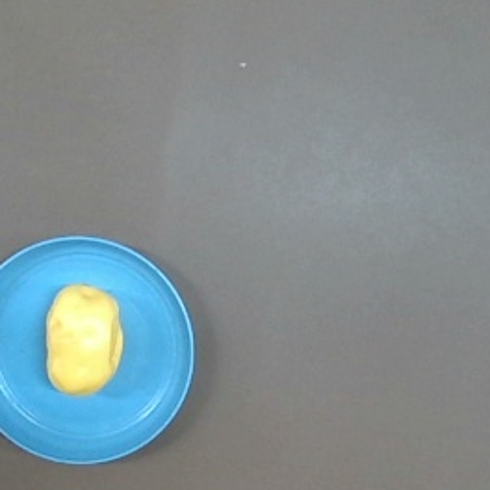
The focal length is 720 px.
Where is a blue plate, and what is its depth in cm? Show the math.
Pixel: (93, 429)
Endpoints: (79, 236), (79, 463)
Apparent size = 463 - 236 = 227 px
Physical size ~ 19.8 cm
Distance = focal length * physical size / apparent size = 720 * 19.8 / 227 = 62.8 cm
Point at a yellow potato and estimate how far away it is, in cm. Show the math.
Pixel: (86, 340)
Endpoints: (85, 286), (85, 394)
Apparent size = 394 - 286 = 108 px
Physical size ~ 9.0 cm
Distance = focal length * physical size / apparent size = 720 * 9.0 / 108 = 60.0 cm
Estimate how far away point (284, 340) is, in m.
0.640
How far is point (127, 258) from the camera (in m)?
0.621
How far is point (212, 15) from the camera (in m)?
0.608
